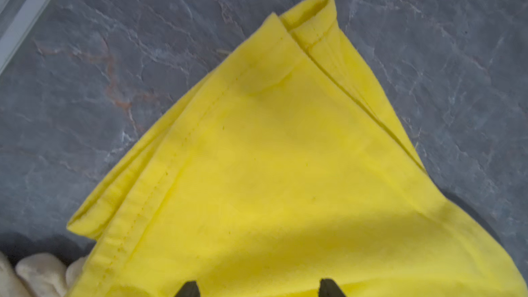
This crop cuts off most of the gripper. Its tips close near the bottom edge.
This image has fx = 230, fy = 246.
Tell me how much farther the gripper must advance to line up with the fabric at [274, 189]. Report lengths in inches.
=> approximately 3.0 inches
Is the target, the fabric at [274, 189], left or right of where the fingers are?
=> right
